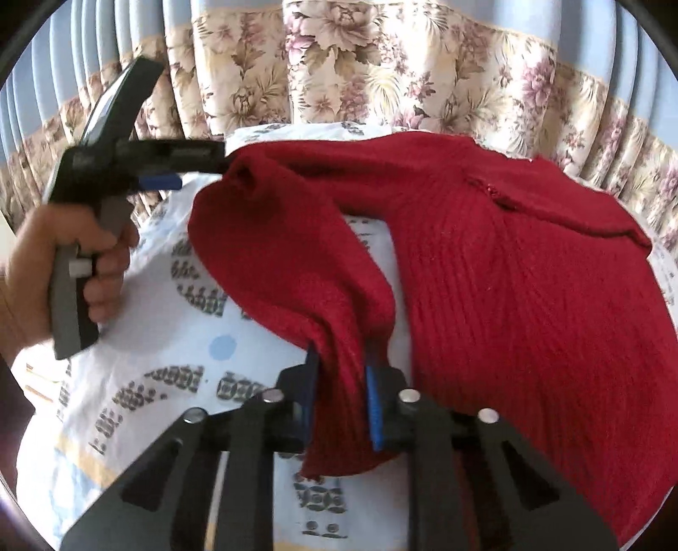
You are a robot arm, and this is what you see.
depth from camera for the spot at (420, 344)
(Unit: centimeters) 12.7cm from the camera.
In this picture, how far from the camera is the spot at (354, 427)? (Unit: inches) Somewhere near 3.8in.
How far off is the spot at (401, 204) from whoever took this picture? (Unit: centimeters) The spot at (401, 204) sits about 19.4cm away.
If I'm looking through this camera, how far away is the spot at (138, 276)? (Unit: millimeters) The depth is 166mm.
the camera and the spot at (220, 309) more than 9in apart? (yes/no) No.
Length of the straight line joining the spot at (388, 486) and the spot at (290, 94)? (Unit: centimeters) About 60.6cm apart.
